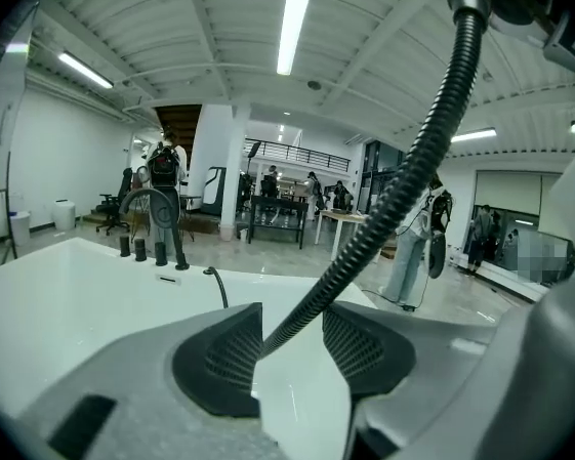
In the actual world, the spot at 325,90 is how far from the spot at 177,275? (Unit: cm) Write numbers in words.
three hundred twenty-five centimetres
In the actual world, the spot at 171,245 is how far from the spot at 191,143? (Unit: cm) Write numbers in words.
three hundred twenty-seven centimetres
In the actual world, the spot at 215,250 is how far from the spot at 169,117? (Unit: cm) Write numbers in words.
three hundred fifty-eight centimetres
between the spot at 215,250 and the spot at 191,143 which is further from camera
the spot at 191,143
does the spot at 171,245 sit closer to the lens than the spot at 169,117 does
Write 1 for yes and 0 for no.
1
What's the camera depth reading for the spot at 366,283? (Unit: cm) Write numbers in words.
one hundred ninety-three centimetres
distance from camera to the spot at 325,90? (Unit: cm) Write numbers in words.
two hundred eleven centimetres
